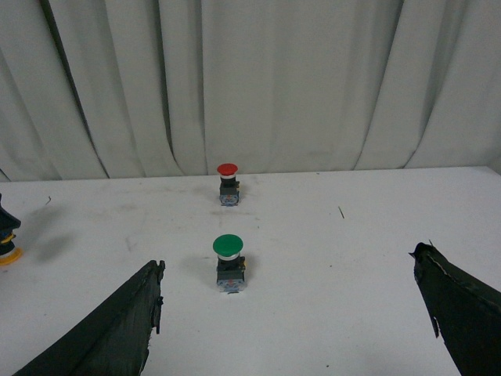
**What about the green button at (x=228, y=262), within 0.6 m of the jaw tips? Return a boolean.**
True

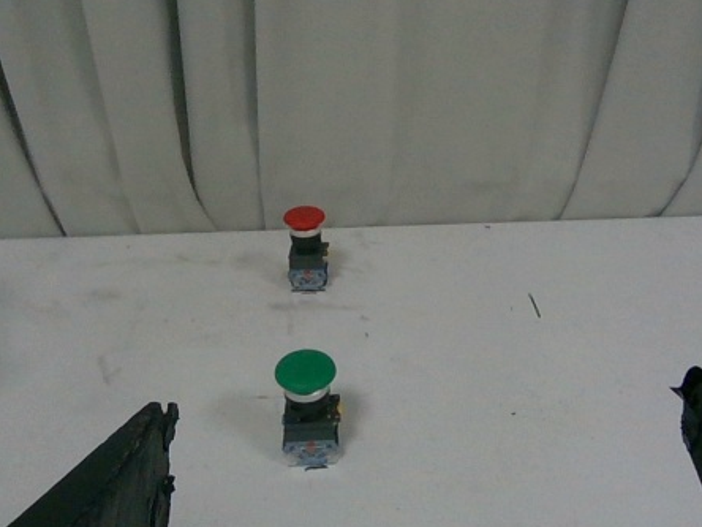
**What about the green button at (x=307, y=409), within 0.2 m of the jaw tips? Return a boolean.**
False

